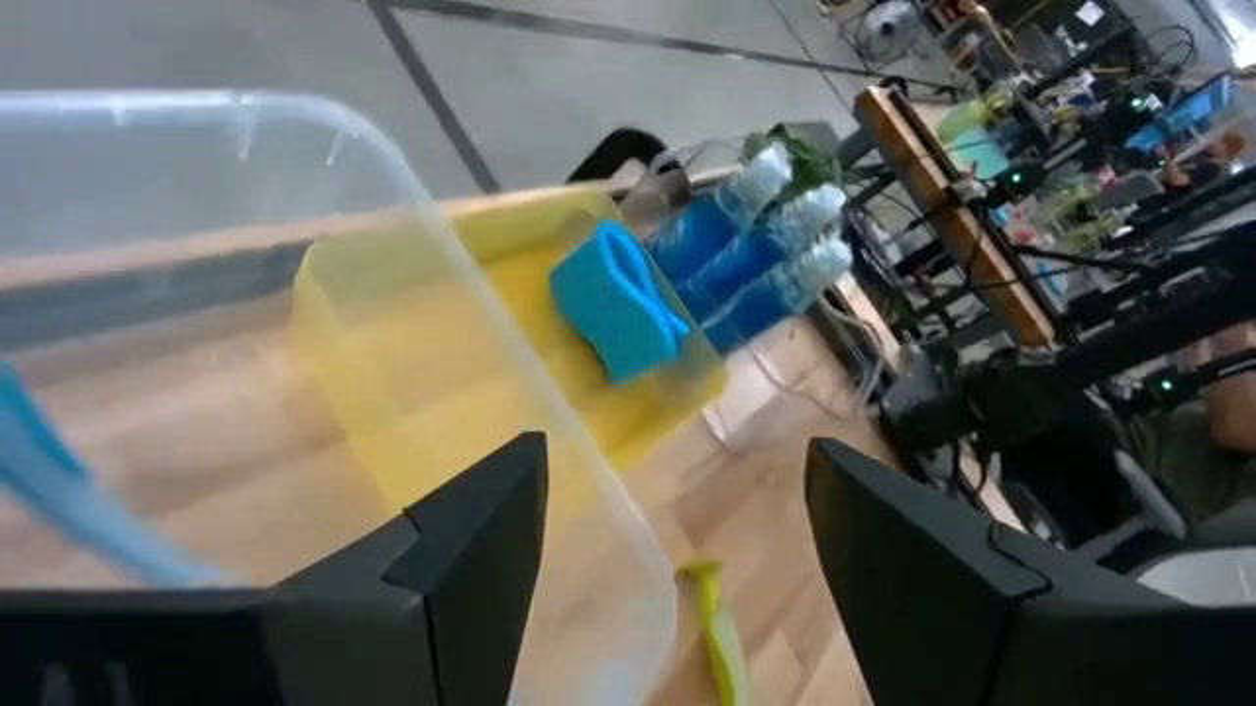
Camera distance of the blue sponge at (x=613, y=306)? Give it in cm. Close to 47.7 cm.
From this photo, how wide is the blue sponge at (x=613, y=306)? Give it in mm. The blue sponge at (x=613, y=306): about 71 mm.
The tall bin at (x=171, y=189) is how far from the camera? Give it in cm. I'd estimate 21.3 cm.
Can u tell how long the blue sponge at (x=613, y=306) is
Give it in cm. Maybe 10.4 cm.
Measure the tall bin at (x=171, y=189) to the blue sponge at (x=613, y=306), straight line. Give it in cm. That's roughly 30.1 cm.
